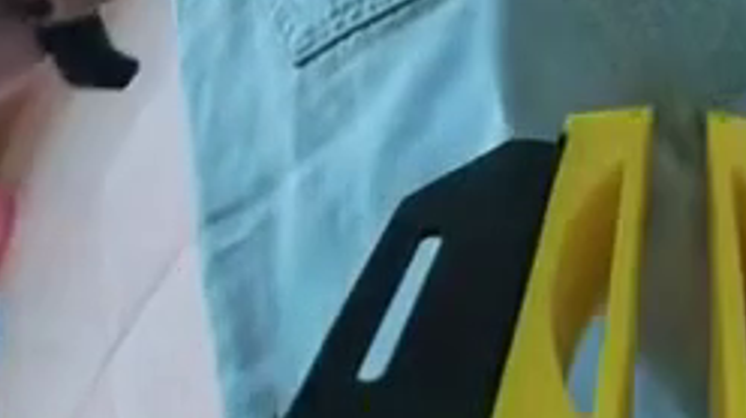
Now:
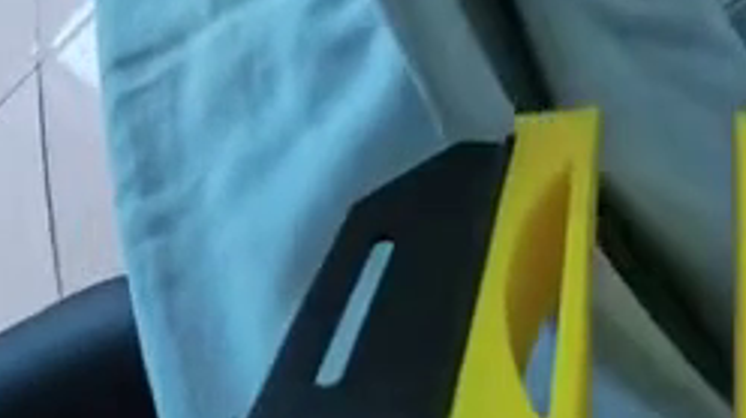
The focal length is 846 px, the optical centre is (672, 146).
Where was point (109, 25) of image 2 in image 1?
[201, 175]
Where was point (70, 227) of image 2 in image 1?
hidden
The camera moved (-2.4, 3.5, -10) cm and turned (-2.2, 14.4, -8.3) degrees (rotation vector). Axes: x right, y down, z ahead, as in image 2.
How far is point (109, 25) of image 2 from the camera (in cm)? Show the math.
Match in image 1: (201, 175)
Lens distortion: too large to triangulate
Depth: about 49.7 cm
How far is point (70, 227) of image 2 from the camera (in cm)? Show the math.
Match in image 1: hidden, so can't triangulate
Depth: about 160.9 cm
